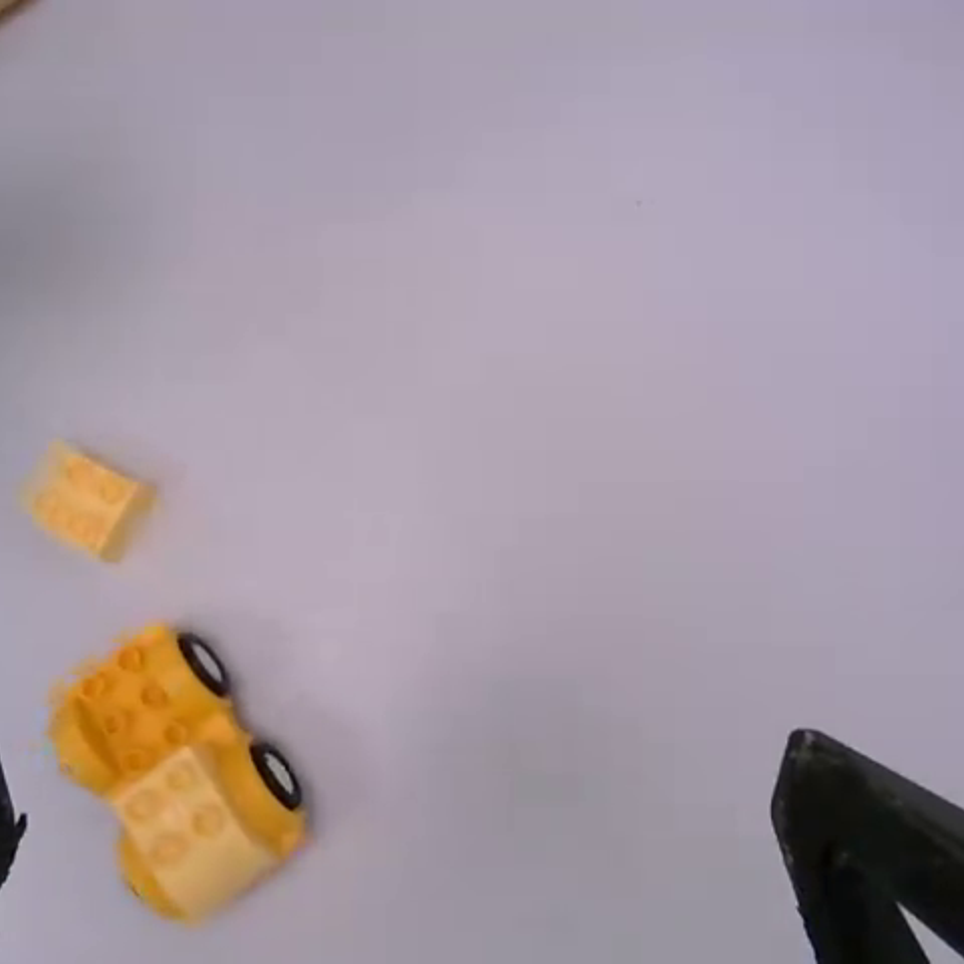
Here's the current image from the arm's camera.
The forward offset of the light yellow block seen at (187, 834) from the gripper's fingertips along the approach axis is 11 centimetres.
The arm's lateral step to align the jaws with the light yellow block seen at (187, 834) is 7 centimetres to the left.
The approach-axis offset between the TCP and the small yellow block seen at (85, 501) is 20 centimetres.
Depth-wise, along the approach, the yellow lego car seen at (147, 732) lies in front of the fingers by 14 centimetres.
